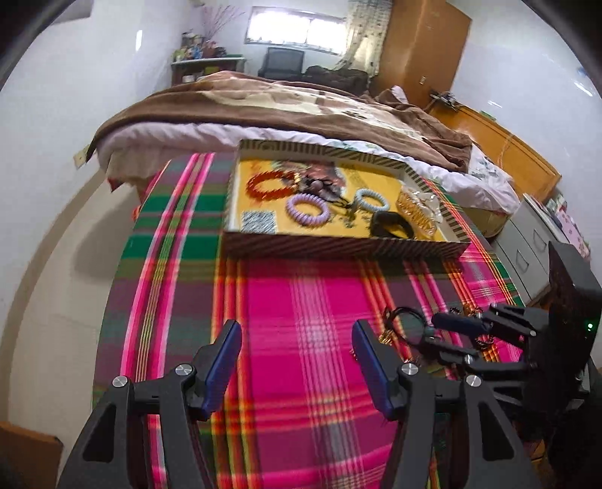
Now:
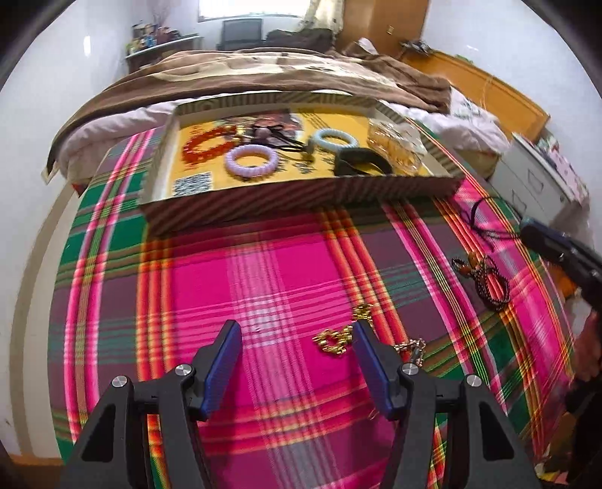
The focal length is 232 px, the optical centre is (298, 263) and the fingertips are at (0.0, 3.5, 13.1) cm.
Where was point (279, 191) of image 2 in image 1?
[332, 243]
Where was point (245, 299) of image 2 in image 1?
[304, 318]
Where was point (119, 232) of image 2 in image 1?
[190, 245]
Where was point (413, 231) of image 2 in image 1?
[424, 284]
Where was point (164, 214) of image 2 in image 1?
[242, 242]
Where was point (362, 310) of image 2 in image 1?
[384, 336]
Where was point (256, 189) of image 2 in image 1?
[316, 239]
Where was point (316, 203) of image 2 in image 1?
[357, 254]
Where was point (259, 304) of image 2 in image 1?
[314, 322]
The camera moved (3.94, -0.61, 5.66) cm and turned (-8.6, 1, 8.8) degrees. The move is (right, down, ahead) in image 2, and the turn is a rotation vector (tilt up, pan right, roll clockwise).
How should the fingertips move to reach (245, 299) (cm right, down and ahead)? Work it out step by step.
In image 1: (304, 318)
Lens distortion: small
With the camera's turn undone = (304, 318) rotated by (8.6, -1, -8.8) degrees = (305, 281)
Parallax in x = 305 − 245 = 60 px
Pixels from centre = 305 − 298 = 7 px
Depth = (focal length × move right − pixels from centre × move ahead) / parallax = (232 × 3.94 − 7 × 5.66) / 60 = (914.08 − 39.62) / 60 = 874.46 / 60 = 14.6 cm
Right of the camera ≈ -3.5 cm
Down from the camera ≈ 2.4 cm
From the fingertips = (right, down, depth) − fingertips = (-3.5, 2.4, 14.6) − (0.0, 3.5, 13.1) = (-3.5, -1.1, 1.5) cm
If I closed now, would that point be between the fingertips? no
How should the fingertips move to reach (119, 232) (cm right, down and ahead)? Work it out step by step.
In image 1: (190, 245)
Lens distortion: too large to triangulate
Depth ≈ 15.8 cm
Right of the camera ≈ -15.8 cm
Down from the camera ≈ -2.7 cm
From the fingertips = (right, down, depth) − fingertips = (-15.8, -2.7, 15.8) − (0.0, 3.5, 13.1) = (-15.8, -6.2, 2.7) cm
If I closed now, would that point be between the fingertips? no
